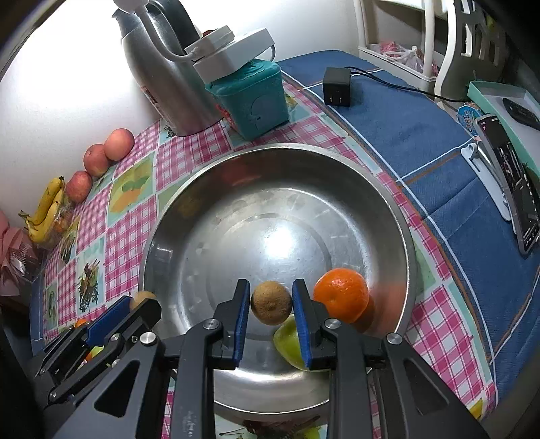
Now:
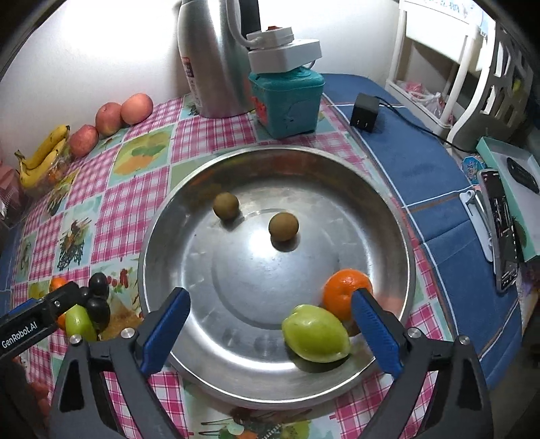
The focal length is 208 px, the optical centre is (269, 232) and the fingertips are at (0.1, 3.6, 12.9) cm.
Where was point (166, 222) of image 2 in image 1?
[157, 251]
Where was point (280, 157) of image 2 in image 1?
[252, 161]
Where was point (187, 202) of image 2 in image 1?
[172, 228]
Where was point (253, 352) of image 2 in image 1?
[255, 364]
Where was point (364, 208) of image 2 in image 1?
[349, 195]
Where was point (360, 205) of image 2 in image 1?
[344, 192]
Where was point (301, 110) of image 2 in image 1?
[265, 105]
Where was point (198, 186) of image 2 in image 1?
[180, 210]
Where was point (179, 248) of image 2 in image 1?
[173, 273]
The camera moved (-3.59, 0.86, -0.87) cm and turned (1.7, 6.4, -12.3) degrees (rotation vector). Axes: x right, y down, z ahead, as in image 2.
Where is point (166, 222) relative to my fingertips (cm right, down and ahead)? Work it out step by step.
Match in image 1: (157, 251)
Lens distortion: too large to triangulate
Estimated depth ≈ 17.5 cm
Right of the camera ≈ -9.5 cm
Down from the camera ≈ -0.9 cm
Offset = (right, down, depth) − fingertips = (-9.5, -0.9, 17.5) − (0.1, 3.6, 12.9) = (-9.6, -4.5, 4.6) cm
Between the fingers? no
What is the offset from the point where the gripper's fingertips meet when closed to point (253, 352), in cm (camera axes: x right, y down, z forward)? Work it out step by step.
Match in image 1: (255, 364)
Lens distortion: too large to triangulate
Estimated depth ≈ 14.4 cm
Right of the camera ≈ -1.2 cm
Down from the camera ≈ 9.4 cm
Offset = (right, down, depth) − fingertips = (-1.2, 9.4, 14.4) − (0.1, 3.6, 12.9) = (-1.3, 5.8, 1.5) cm
Between the fingers? no
